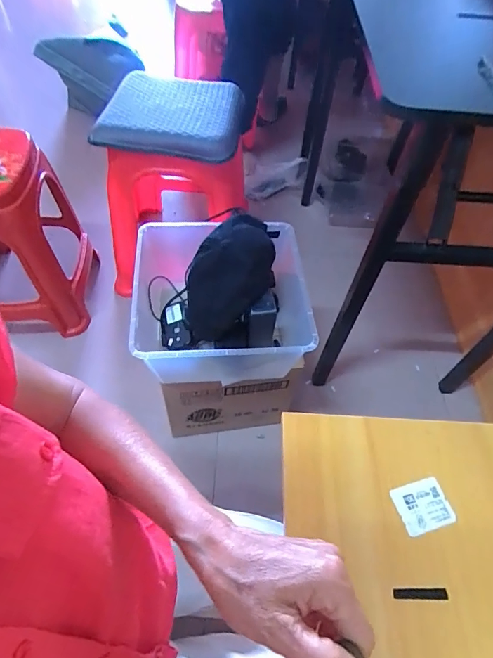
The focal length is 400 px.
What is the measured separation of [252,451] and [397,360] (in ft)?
1.670

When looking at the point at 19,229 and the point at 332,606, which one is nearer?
the point at 332,606

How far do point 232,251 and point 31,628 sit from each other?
1.818 feet

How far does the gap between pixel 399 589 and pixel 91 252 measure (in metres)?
1.178

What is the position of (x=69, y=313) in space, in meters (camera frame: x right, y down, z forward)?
(-0.480, -0.041, 1.095)

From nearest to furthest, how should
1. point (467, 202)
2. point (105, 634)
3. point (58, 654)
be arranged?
point (58, 654)
point (105, 634)
point (467, 202)

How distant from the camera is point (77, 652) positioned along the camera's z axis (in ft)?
0.868

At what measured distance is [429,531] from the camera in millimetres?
433

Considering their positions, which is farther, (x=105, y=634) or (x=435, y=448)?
(x=435, y=448)

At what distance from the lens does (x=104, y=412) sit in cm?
35.0

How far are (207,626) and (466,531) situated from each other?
1.114 feet

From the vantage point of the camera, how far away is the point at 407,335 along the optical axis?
1178 millimetres

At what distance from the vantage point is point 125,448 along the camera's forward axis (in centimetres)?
32.3

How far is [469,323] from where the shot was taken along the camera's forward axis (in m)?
1.106

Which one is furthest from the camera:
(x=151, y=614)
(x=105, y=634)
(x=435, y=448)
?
(x=435, y=448)

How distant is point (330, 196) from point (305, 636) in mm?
1563

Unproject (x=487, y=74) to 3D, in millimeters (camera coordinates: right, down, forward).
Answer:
(312, -329, 525)

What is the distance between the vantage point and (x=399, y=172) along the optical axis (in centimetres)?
99.9

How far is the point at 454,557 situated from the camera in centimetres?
42.2

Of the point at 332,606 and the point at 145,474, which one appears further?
the point at 145,474

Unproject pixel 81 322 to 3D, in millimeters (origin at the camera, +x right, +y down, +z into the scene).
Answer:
(-464, -19, 1136)

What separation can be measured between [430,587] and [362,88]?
1.898 metres

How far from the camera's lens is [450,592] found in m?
0.405
